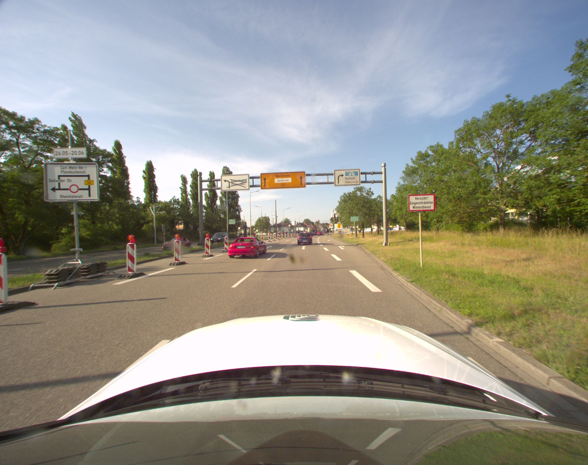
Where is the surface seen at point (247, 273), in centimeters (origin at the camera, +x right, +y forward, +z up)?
(-182, 798, -153)

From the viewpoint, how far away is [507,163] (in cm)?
1567

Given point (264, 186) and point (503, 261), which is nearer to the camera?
point (503, 261)

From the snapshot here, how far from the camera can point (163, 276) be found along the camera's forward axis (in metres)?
7.87

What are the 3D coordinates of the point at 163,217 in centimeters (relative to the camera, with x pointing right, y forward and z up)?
(-3078, 5033, 319)

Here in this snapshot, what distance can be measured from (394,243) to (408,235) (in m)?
7.57

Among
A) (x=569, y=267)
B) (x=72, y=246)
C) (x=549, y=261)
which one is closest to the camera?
(x=569, y=267)

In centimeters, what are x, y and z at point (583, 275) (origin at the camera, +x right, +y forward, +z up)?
(822, 634, -128)

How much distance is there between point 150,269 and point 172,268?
2.96 feet

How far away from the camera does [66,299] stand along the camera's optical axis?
528cm

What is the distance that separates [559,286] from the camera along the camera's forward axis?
534 cm

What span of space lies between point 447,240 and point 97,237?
37.0 metres

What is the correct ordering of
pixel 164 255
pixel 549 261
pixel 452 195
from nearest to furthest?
pixel 549 261, pixel 164 255, pixel 452 195

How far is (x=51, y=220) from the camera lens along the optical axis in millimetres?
19931

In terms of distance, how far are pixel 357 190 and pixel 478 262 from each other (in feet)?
110

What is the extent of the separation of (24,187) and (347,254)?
89.1ft

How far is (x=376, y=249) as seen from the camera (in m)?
15.9

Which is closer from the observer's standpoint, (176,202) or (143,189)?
(176,202)

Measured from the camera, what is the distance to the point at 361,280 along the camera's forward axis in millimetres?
6794

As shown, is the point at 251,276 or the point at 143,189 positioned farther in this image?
the point at 143,189

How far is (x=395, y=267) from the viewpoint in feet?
27.5

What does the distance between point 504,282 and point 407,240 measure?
681 inches

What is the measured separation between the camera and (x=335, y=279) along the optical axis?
7.02 metres
